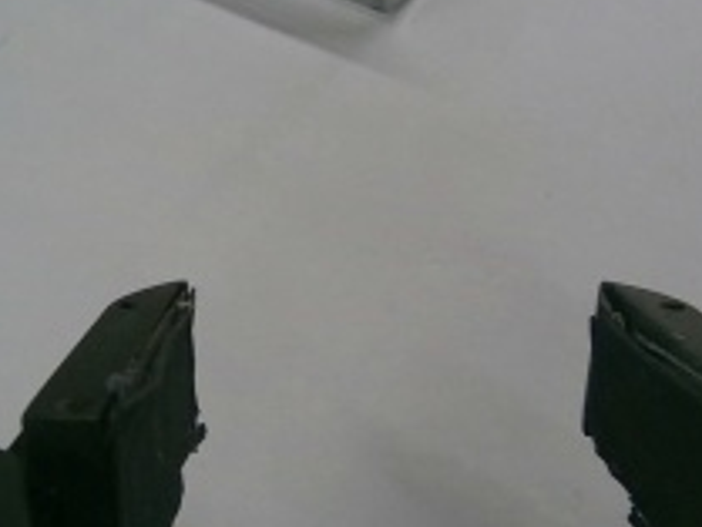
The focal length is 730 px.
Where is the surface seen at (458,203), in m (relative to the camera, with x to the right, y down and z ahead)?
(0.027, -0.015, 0.183)

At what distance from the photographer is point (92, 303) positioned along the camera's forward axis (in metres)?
0.172

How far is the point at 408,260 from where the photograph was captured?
0.575 feet

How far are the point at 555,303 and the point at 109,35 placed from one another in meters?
0.152

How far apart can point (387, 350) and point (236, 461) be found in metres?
0.041

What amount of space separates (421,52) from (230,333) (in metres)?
0.100

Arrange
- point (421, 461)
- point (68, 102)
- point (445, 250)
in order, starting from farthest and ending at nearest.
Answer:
point (68, 102) → point (445, 250) → point (421, 461)

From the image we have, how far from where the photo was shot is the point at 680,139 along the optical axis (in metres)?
0.191

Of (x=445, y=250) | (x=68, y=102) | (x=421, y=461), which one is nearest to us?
(x=421, y=461)

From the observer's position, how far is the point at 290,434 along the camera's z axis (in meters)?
0.154

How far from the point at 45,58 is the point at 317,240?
10.6 centimetres

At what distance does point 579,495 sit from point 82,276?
12.4 centimetres

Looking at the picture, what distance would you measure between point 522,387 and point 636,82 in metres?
0.097

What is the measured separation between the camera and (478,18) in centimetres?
21.7

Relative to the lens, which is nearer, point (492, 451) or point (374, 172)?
point (492, 451)

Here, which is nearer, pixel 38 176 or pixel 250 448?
pixel 250 448

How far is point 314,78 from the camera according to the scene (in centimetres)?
20.7

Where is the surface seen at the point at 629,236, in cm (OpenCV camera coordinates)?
(6.7, -0.6, 17.7)

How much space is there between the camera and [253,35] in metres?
0.217

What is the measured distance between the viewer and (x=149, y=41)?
217 millimetres

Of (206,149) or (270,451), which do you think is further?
(206,149)

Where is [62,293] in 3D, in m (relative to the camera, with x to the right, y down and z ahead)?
(-0.070, 0.007, 0.174)

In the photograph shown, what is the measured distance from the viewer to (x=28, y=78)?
0.212 m
